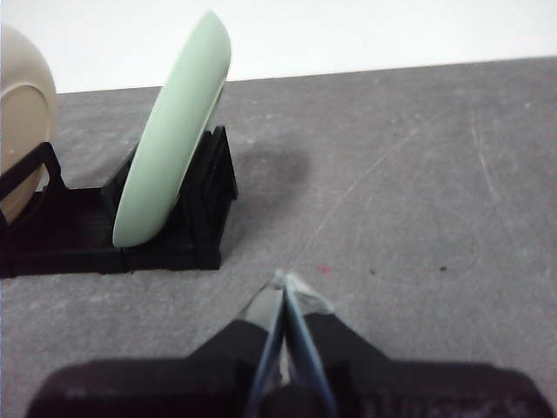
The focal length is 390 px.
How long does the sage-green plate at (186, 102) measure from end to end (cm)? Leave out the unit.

17.3

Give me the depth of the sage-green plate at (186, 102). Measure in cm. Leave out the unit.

23.6

